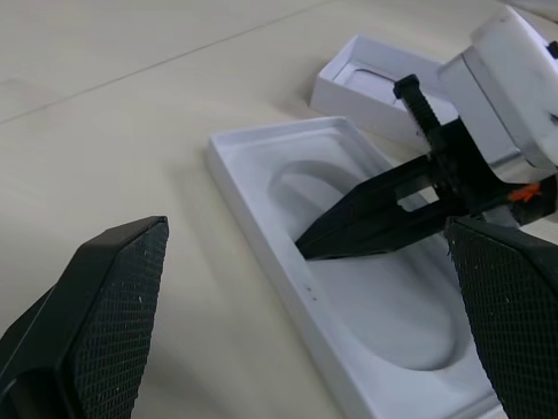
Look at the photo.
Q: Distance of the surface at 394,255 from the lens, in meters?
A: 0.219 meters
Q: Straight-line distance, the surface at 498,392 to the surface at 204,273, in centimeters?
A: 13.1 centimeters
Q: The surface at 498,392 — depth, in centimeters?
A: 8.1 centimeters
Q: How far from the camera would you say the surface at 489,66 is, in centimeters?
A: 14.5 centimeters
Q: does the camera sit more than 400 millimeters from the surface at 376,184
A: no
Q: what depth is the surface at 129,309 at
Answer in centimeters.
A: 7.7 centimeters
